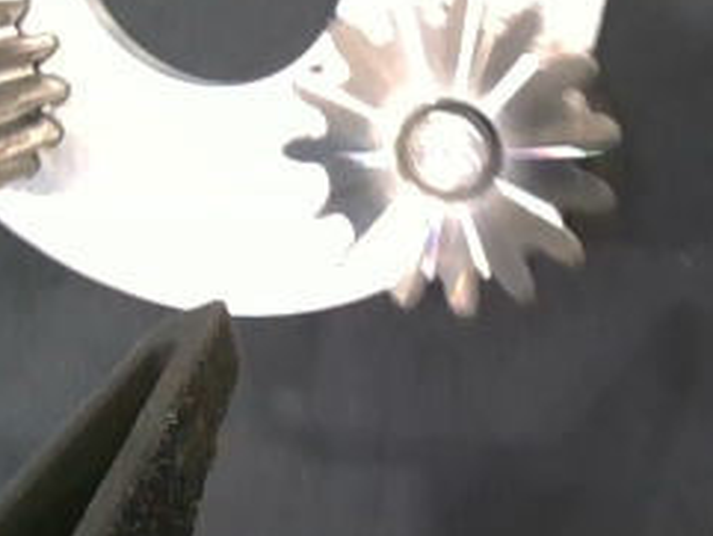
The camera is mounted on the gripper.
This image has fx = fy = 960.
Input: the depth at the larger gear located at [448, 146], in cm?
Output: 14.2
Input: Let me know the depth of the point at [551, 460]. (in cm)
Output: 20.1
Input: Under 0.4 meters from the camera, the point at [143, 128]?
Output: yes
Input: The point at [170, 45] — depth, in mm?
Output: 189
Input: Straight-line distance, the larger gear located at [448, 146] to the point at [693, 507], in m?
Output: 0.107
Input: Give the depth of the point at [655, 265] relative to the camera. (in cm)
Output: 18.4
